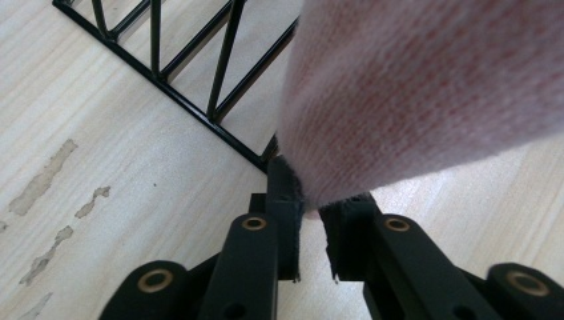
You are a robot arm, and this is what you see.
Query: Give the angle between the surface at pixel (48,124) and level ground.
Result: 0°
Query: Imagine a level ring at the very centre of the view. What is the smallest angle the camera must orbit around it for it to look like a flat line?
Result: 80°
